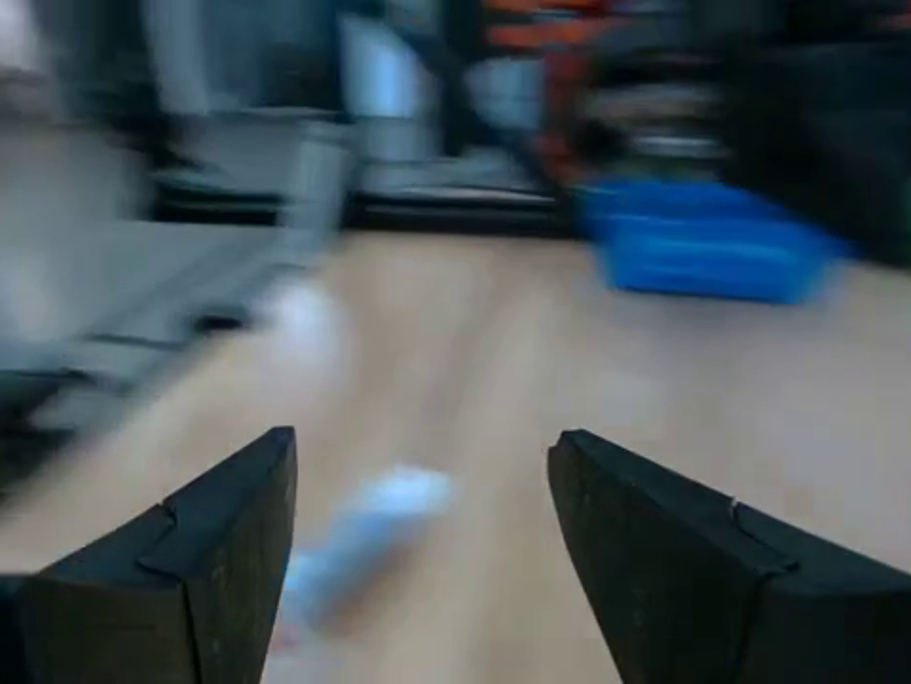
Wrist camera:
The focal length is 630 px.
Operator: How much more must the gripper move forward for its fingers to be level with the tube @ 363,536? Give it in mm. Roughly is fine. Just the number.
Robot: 98
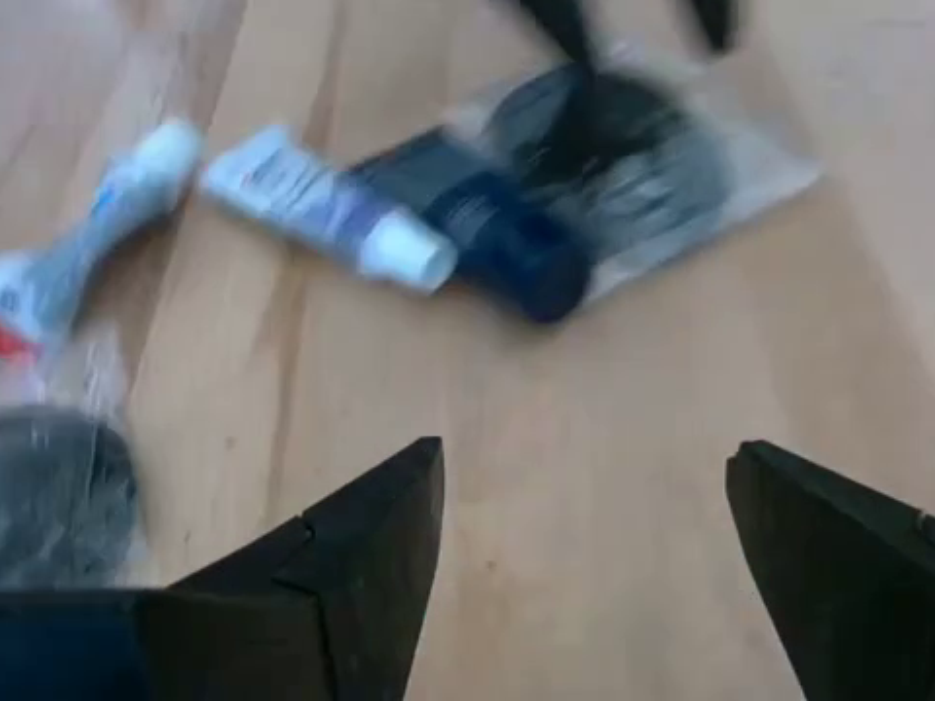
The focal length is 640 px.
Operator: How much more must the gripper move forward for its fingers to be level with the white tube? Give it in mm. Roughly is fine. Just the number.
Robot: 108
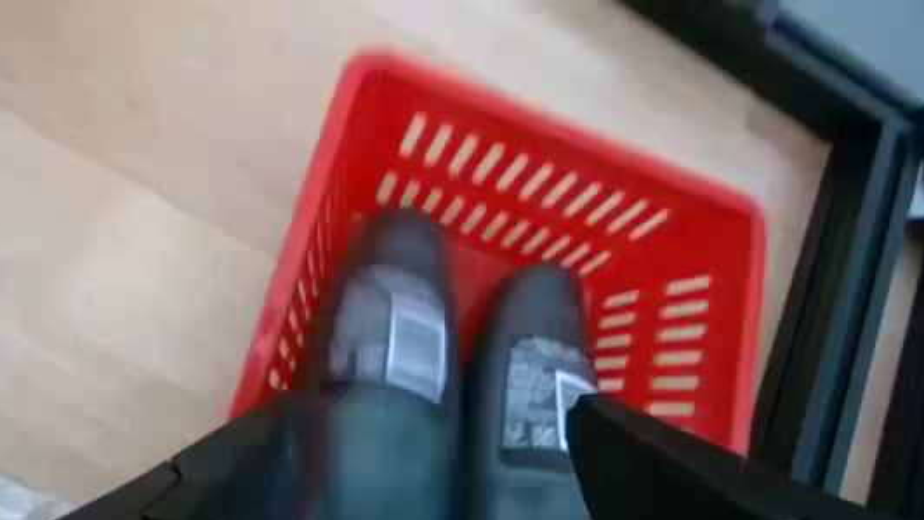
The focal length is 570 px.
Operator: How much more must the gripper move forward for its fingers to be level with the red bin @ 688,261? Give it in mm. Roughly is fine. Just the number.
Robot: 52
